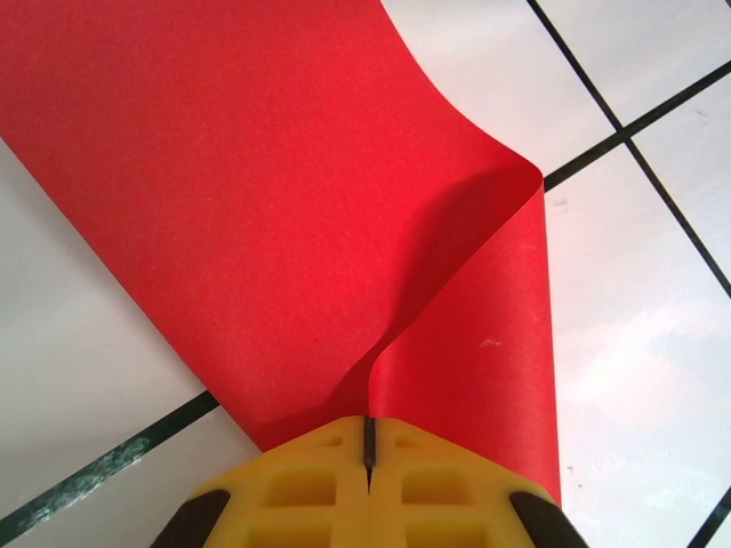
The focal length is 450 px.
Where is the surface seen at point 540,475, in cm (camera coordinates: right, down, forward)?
(3.9, 4.4, 9.8)

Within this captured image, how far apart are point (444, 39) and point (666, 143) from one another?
0.085 m

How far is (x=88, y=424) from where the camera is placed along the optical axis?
3.30 inches

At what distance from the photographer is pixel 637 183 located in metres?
0.143

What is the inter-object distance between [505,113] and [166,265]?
103 mm

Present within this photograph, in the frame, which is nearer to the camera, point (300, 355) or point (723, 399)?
point (300, 355)

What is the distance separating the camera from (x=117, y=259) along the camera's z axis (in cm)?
9.0

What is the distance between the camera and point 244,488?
0.213 ft

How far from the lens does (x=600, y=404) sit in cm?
11.9

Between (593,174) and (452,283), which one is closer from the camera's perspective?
(452,283)

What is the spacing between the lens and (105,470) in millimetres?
83

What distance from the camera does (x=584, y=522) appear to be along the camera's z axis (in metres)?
0.109

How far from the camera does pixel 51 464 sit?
8.1 cm

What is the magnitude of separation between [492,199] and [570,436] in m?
0.064

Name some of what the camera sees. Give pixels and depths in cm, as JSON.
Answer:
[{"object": "paper", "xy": [286, 194], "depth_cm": 10.3}]

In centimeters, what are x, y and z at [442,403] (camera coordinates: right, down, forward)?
(1.8, 2.8, 10.0)

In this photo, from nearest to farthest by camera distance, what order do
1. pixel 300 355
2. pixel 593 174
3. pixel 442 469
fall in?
pixel 442 469
pixel 300 355
pixel 593 174
